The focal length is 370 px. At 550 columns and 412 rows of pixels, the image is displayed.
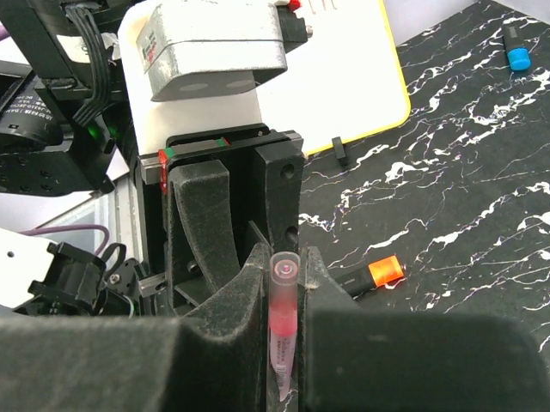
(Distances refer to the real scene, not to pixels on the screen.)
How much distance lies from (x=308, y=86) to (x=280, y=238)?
39.1 cm

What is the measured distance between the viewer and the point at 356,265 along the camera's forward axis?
0.440 m

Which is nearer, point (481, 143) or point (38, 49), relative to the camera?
point (38, 49)

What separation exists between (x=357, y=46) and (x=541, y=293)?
1.219 feet

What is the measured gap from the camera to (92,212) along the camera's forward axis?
0.721m

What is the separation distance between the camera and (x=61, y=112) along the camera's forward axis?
212 mm

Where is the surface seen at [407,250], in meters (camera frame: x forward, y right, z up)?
(0.425, 0.156, -0.052)

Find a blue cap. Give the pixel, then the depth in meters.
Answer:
[518,60], 0.512 meters

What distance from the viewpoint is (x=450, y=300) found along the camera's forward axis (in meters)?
0.373

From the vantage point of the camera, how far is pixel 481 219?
0.411m

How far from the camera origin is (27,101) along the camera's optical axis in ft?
0.758

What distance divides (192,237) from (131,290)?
1.266 ft

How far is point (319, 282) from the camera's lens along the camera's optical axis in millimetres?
99

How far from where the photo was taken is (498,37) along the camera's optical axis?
580 mm

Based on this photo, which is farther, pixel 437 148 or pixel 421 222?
pixel 437 148

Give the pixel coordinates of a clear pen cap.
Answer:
(284,283)

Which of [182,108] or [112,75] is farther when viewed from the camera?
[112,75]

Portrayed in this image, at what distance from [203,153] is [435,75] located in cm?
54.9

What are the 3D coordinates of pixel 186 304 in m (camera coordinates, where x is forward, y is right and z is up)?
(0.201, -0.047, -0.052)
